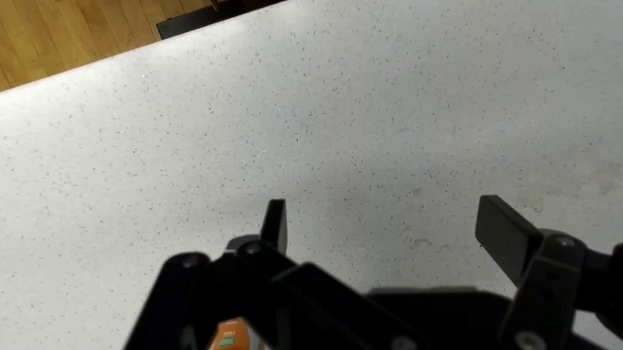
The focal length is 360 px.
point (x=485, y=28) distance from lens (millimeters): 375
camera range to point (x=427, y=165) (millimeters): 395
distance point (x=281, y=88) to point (x=485, y=28) (millimeters): 225
point (x=249, y=228) camera distance (millimeters): 384
point (x=194, y=69) distance from viewpoint (millimeters): 348
camera range to point (x=545, y=43) (millimeters): 386
